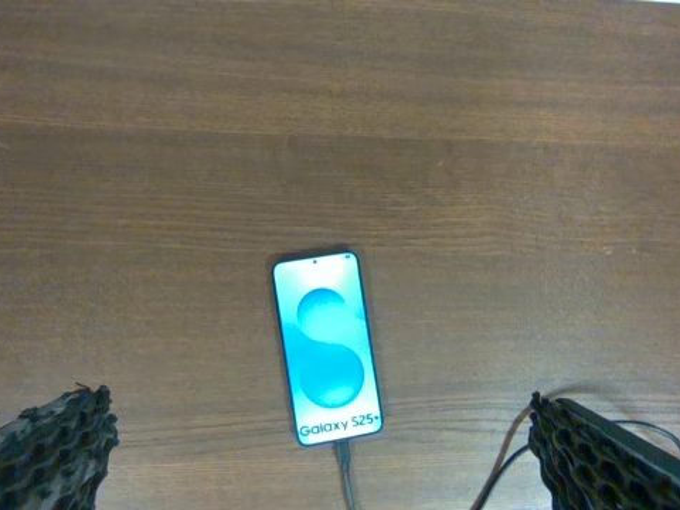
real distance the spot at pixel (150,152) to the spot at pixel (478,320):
324 mm
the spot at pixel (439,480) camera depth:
408 mm
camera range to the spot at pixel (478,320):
420 mm
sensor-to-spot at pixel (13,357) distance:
365 mm
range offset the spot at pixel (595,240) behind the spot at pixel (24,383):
76 mm
